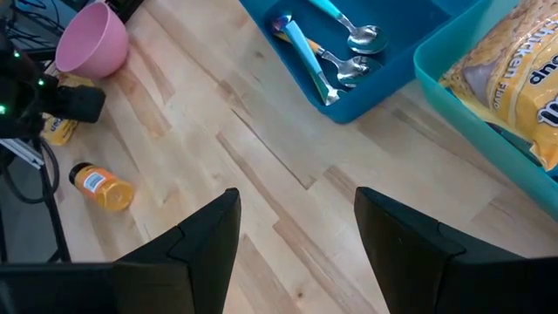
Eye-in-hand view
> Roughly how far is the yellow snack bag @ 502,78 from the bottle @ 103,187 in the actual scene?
18.5 in
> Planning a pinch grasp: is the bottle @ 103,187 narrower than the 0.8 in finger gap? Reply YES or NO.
NO
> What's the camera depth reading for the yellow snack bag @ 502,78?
7.8 in
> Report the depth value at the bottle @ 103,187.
16.0 in
